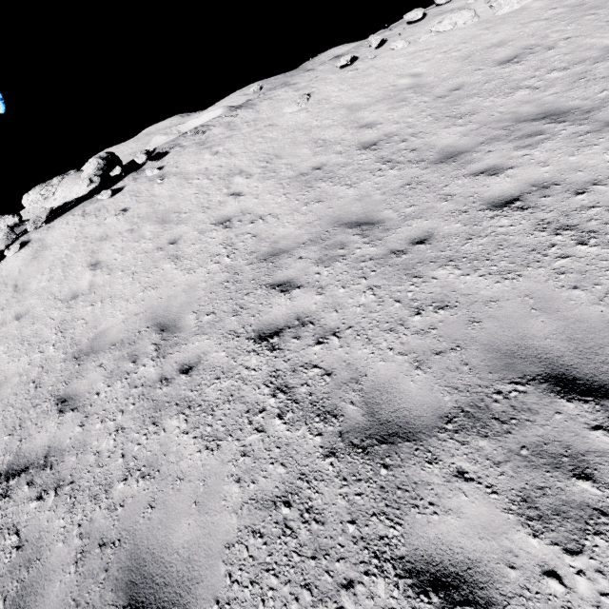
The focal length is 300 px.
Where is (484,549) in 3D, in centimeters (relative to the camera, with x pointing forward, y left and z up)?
(211, -125, -169)

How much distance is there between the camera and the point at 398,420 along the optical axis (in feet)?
9.77

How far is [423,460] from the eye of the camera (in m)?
2.64

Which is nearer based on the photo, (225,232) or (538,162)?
(538,162)

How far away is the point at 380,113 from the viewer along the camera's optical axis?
335 inches

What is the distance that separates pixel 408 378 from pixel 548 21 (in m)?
10.8

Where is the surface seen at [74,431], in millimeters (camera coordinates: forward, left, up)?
(4555, 3437, -1900)

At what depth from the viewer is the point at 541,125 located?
5.68 metres

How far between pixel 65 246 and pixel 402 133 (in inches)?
392

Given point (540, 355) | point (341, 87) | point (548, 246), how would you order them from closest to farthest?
point (540, 355), point (548, 246), point (341, 87)

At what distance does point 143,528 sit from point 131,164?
13.7 meters

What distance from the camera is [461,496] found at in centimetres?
237

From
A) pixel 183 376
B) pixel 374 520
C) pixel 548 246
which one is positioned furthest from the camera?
pixel 183 376

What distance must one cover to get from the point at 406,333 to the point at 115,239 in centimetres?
846

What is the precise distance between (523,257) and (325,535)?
384cm

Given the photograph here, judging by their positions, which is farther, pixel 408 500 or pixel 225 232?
pixel 225 232

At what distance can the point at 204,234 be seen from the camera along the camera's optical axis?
7.44 metres

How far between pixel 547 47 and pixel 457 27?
3892 mm

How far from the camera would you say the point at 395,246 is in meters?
4.91

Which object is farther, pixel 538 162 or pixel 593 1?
pixel 593 1

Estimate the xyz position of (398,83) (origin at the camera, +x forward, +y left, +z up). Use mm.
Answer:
(9234, -2842, 6709)

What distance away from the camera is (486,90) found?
7359 mm

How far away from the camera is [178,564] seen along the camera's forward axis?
2787 mm
